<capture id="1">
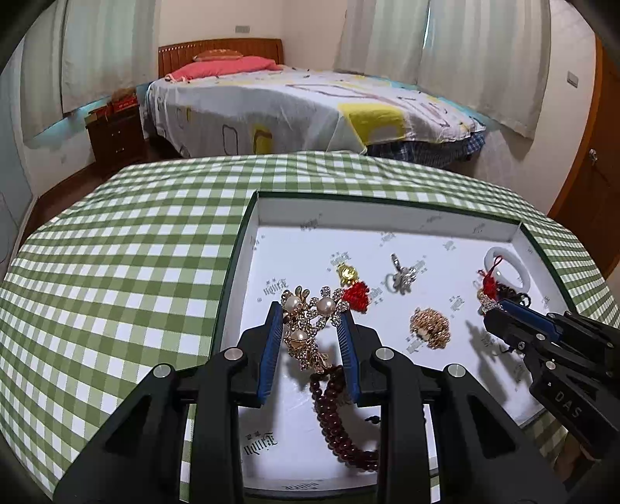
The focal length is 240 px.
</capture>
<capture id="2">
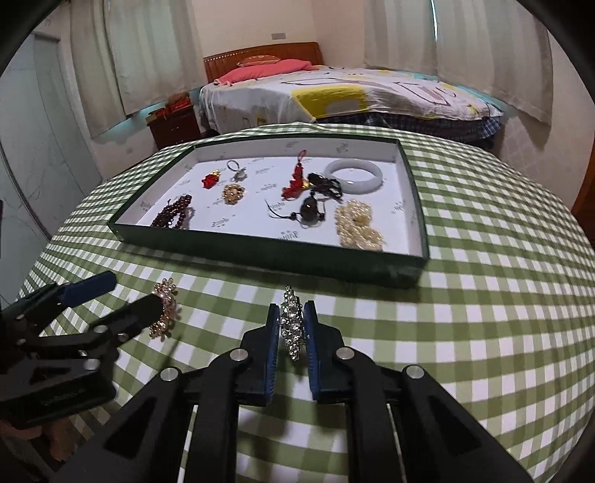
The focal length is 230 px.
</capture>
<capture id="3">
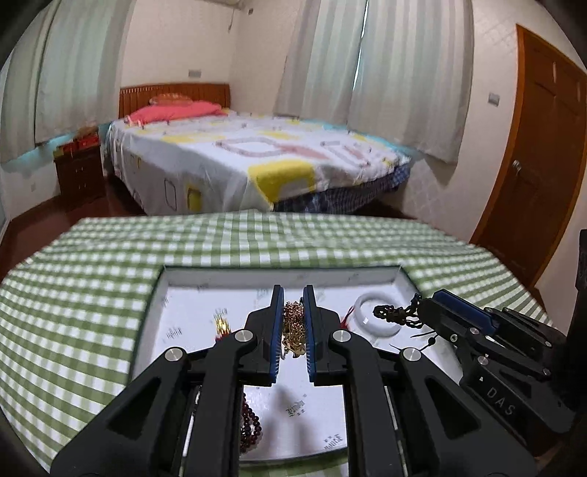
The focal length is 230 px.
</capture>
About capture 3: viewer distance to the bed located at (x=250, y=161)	521 millimeters
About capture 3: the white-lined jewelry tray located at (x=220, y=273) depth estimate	261 millimeters
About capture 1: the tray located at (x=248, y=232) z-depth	181 millimeters
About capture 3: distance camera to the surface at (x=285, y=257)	331 millimeters
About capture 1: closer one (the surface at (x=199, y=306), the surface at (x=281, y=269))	The surface at (x=199, y=306)
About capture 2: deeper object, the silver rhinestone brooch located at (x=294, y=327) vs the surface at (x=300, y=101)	The surface at (x=300, y=101)
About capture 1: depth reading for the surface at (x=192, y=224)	216 millimeters
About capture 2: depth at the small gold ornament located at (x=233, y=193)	245 millimeters
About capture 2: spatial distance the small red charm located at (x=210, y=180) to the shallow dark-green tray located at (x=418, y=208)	251 millimeters
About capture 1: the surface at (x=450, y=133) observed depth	784 millimeters
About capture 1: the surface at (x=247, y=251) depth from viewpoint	177 millimeters
